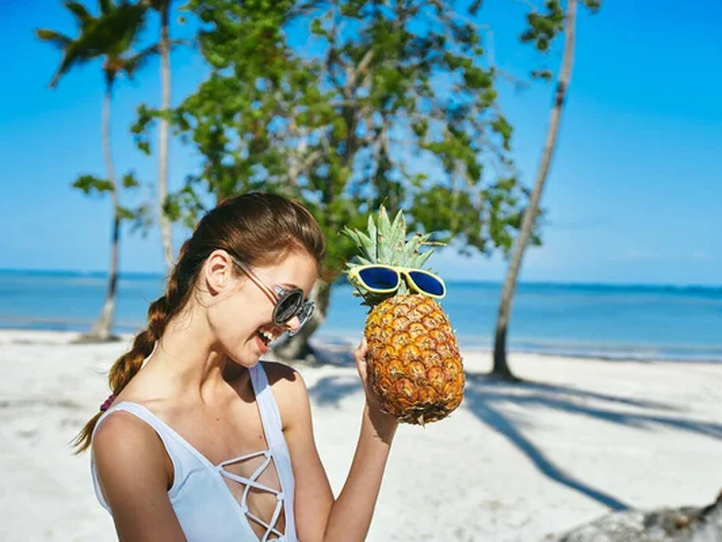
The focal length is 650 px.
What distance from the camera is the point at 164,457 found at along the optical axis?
1.78 meters

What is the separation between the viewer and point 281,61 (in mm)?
11186

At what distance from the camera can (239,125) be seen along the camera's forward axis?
11.1 m

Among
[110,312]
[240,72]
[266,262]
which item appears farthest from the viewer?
[110,312]

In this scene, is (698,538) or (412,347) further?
(698,538)

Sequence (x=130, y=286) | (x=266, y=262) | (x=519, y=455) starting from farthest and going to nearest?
(x=130, y=286) > (x=519, y=455) > (x=266, y=262)

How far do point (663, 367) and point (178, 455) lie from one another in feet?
56.7

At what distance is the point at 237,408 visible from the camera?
225 centimetres

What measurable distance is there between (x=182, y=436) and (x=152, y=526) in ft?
1.07

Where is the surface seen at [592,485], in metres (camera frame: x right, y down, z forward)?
(2.33, 2.16, 6.49)

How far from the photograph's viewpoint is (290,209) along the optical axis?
2.16 metres

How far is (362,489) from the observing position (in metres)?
2.11

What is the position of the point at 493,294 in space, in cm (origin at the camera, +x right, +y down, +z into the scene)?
(1600, 286, 7795)

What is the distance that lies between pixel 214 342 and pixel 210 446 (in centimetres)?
33

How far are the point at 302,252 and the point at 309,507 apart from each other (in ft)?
2.81

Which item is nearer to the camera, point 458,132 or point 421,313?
point 421,313

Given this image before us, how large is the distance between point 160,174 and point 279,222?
543 inches

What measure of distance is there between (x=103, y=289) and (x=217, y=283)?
69.5 metres

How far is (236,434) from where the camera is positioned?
2165 mm

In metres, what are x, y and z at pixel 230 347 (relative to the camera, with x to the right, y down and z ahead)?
(-0.39, 0.23, 1.98)

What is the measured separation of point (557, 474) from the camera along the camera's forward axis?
680 centimetres

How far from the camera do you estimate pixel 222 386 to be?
2.27m

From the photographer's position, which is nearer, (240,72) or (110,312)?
(240,72)
